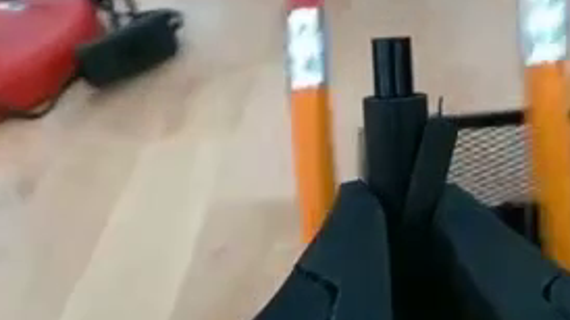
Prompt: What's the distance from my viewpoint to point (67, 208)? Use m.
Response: 0.317 metres

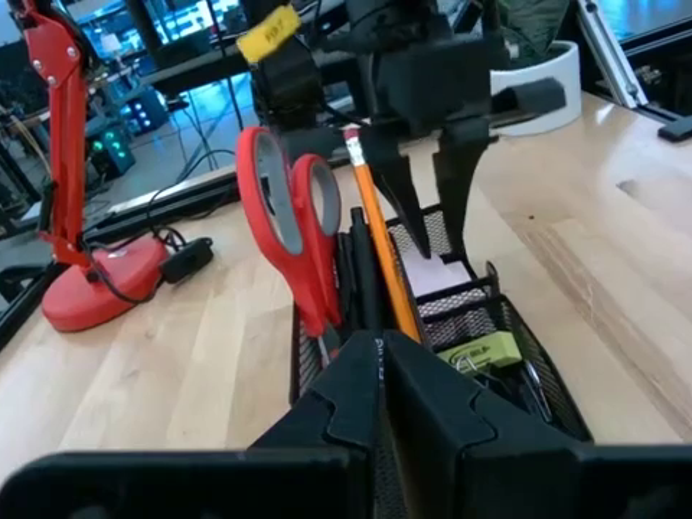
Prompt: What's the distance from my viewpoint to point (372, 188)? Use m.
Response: 0.218 metres

